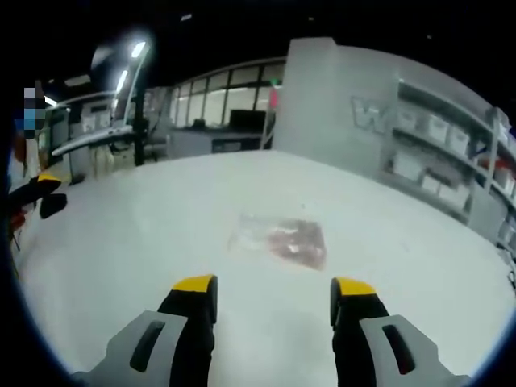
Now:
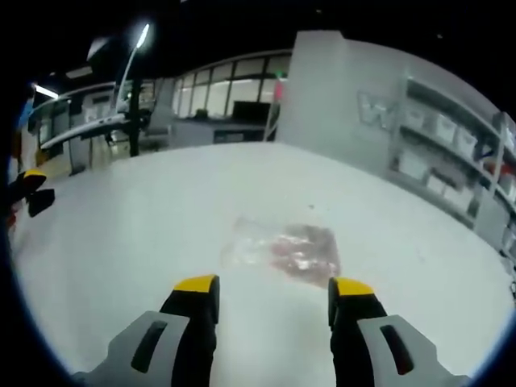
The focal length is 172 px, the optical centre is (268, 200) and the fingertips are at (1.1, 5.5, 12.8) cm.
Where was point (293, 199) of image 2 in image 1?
[288, 200]
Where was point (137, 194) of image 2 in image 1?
[142, 201]
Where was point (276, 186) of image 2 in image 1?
[273, 190]
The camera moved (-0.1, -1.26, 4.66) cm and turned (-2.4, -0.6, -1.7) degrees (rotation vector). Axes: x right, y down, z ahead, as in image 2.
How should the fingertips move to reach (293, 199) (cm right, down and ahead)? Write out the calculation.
In image 1: (288, 200)
Lens distortion: small
Without the rotation = (288, 200) rotated by (2.4, 0.6, 1.7) degrees = (290, 193)
Shift in y = 193 - 199 = -6 px, too small to triangulate
Depth by eye: about 32.4 cm
Right of the camera = (x - centre x) * depth / focal length = (293 - 268) * 32.4 / 172 = 4.7 cm
Down from the camera = (y - centre y) * depth / focal length = (199 - 200) * 32.4 / 172 = -0.2 cm
Offset = (right, down, depth) - fingertips = (4.7, -0.2, 32.4) - (1.1, 5.5, 12.8) = (3.6, -5.7, 19.6) cm
If I closed now, would that point be between the fingertips? no
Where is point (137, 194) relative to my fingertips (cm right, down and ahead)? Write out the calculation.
In image 1: (142, 201)
Lens distortion: too large to triangulate
Depth by eye: about 23.4 cm
Right of the camera: about -22.8 cm
Down from the camera: about -1.0 cm
Offset = (right, down, depth) - fingertips = (-22.8, -1.0, 23.4) - (1.1, 5.5, 12.8) = (-23.9, -6.5, 10.6) cm
If I closed now, would that point be between the fingertips? no
